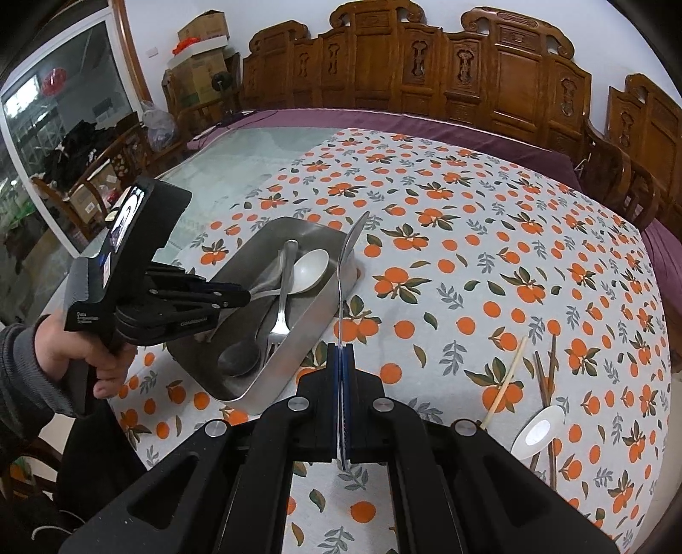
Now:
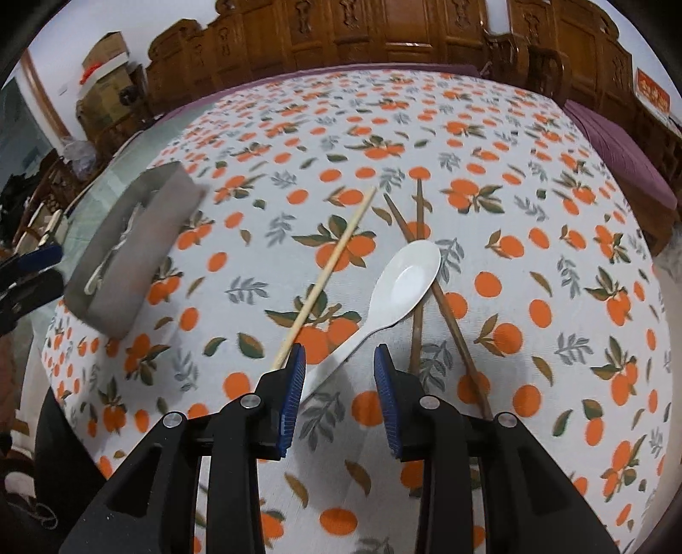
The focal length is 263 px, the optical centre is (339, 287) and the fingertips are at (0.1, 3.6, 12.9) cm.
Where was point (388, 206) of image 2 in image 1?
[533, 358]
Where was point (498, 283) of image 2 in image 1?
[580, 432]
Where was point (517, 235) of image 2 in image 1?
[598, 396]
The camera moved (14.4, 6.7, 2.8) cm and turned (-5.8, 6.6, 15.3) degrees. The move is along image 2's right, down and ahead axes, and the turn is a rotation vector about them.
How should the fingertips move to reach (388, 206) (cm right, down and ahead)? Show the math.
Match in image 1: (533, 358)
Lens distortion: too large to triangulate
Depth ≈ 21.0 cm
Right of the camera ≈ 4.1 cm
Down from the camera ≈ -6.8 cm
From the fingertips = (right, down, depth) - fingertips = (4.1, -6.8, 21.0) - (0.1, 3.6, 12.9) = (4.0, -10.4, 8.1) cm
Between the fingers? no
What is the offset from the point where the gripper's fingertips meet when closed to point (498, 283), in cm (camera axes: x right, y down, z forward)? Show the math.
Match in image 1: (580, 432)
Lens distortion: too large to triangulate
Depth ≈ 15.9 cm
Right of the camera ≈ 11.0 cm
Down from the camera ≈ -0.3 cm
From the fingertips = (right, down, depth) - fingertips = (11.0, -0.3, 15.9) - (0.1, 3.6, 12.9) = (10.9, -3.9, 3.0) cm
Between the fingers? no
